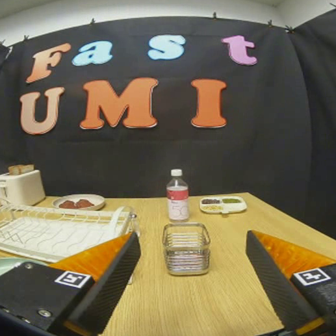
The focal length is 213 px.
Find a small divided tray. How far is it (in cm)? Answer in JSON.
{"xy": [223, 204], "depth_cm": 71.0}
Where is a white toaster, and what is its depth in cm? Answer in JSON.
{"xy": [20, 186], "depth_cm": 57.2}
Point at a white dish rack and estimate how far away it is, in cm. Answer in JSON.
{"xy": [44, 231], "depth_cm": 44.9}
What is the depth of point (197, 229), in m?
0.378
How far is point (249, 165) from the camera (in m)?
0.923
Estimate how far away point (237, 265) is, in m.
0.359
